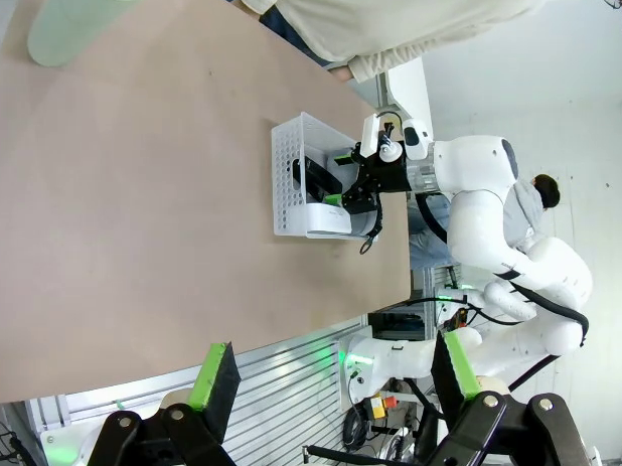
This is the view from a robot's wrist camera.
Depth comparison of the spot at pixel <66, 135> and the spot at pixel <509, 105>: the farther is the spot at pixel <509, 105>.
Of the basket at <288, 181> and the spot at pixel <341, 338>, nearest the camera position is the basket at <288, 181>.
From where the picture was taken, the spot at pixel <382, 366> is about 39.9 inches away.
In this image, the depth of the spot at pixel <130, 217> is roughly 15.8 inches.
